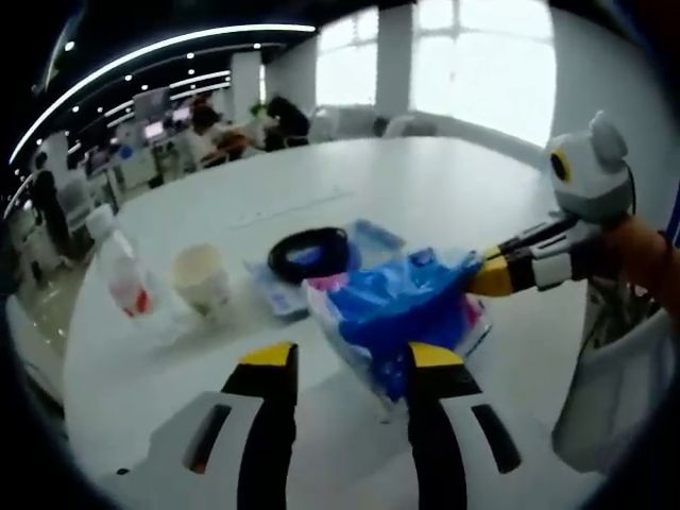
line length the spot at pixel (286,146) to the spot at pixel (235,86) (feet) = 11
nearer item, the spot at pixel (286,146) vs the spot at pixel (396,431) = spot at pixel (396,431)
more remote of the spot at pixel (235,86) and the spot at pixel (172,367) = spot at pixel (235,86)
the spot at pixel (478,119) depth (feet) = 6
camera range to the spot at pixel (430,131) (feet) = 7
